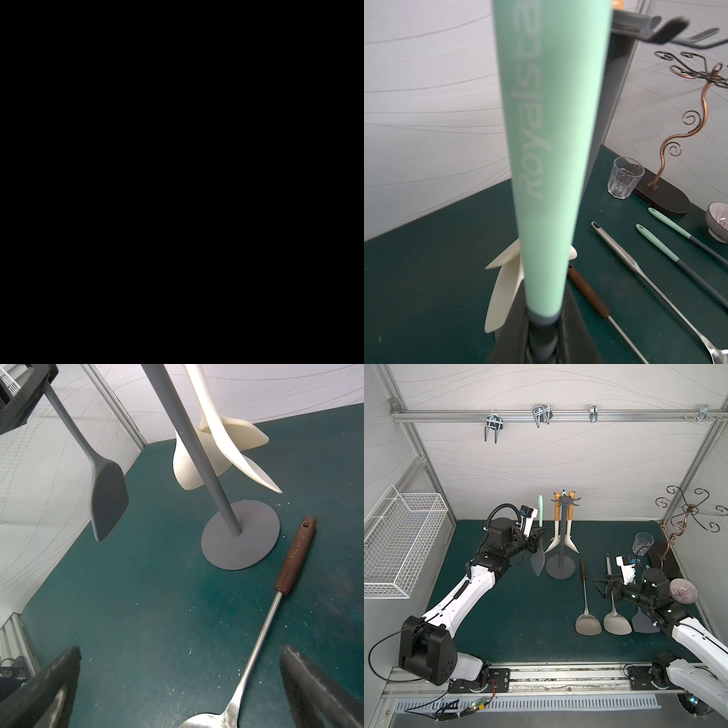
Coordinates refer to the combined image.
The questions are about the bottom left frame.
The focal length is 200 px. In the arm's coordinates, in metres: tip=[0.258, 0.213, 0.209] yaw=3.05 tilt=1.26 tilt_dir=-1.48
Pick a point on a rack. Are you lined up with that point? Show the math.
Rack: at (240, 543)
Going straight down, the gripper lands at: (266, 709)
Error right in the picture ≈ 0.020 m, ignoring height (the point only appears left of the landing spot because of the viewpoint)
Error up in the picture ≈ 0.213 m
Picture right, in the arm's axes = (cos(yaw), sin(yaw)) = (cos(3.05), sin(3.05)) = (-0.996, 0.091)
Picture up, in the arm's axes = (-sin(yaw), cos(yaw)) = (-0.091, -0.996)
Move = error right × picture right + error up × picture up = 0.020 × (-0.996, 0.091) + 0.213 × (-0.091, -0.996) = (-0.039, -0.210) m
Goal = tip + move = (0.258, 0.213) + (-0.039, -0.210) = (0.219, 0.003) m
Distance to move = √((-0.039)² + (-0.210)²) = 0.214 m
Lined up (within 0.02 m)? 0.214 ≥ 0.02, so no
